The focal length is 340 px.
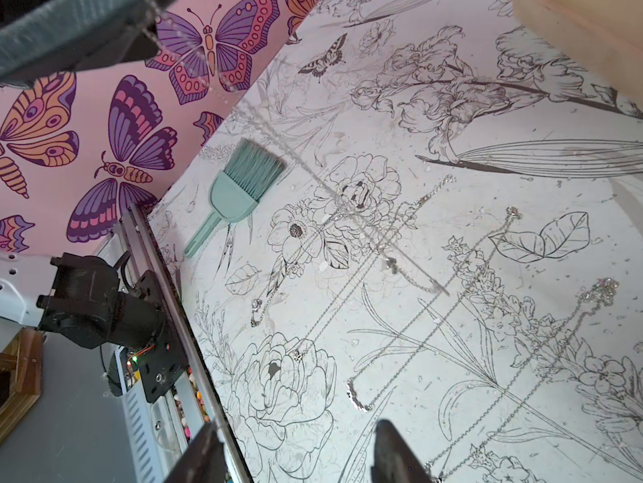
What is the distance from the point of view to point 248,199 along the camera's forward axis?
479mm

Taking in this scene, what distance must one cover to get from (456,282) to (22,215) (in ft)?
2.350

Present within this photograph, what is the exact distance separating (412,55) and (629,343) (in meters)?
0.357

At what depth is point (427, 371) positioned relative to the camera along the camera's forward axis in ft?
0.924

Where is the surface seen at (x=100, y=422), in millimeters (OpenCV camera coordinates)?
(-309, 235, 447)

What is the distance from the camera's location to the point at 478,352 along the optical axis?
0.270 m

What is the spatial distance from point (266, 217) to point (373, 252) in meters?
0.169

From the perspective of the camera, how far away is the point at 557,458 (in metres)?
0.225

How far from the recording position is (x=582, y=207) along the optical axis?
0.279m

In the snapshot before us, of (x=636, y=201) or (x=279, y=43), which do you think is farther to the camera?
(x=279, y=43)

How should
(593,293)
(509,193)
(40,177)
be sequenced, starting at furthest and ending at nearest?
(40,177)
(509,193)
(593,293)

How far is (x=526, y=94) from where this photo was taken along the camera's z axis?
34.4 cm

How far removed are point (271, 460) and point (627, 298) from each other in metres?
0.302

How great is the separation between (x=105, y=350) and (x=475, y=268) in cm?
52.4

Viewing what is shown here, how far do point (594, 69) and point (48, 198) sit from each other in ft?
2.580

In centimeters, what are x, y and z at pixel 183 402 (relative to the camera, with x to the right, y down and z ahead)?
(-16.8, 18.0, 39.4)

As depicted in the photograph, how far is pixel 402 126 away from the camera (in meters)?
0.404

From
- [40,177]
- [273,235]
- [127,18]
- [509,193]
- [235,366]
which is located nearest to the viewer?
[127,18]

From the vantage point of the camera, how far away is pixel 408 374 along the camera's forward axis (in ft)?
0.943

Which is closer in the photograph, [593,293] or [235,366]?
[593,293]

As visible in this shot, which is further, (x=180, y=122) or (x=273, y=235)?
(x=180, y=122)

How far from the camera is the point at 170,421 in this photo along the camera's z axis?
0.388 metres

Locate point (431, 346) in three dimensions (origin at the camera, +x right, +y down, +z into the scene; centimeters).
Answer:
(8.9, 8.1, 28.9)
